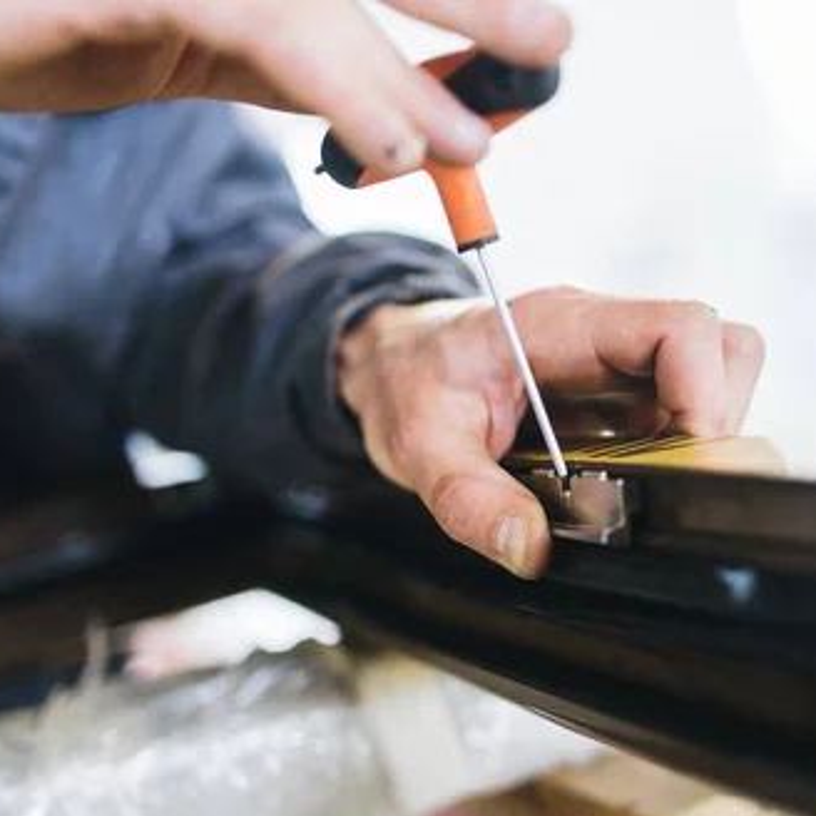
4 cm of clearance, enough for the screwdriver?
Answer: No.
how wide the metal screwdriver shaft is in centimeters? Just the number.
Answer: 0.4
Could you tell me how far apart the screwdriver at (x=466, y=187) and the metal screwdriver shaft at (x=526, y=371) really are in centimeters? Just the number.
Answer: 6.3
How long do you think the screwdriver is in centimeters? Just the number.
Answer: 13.6
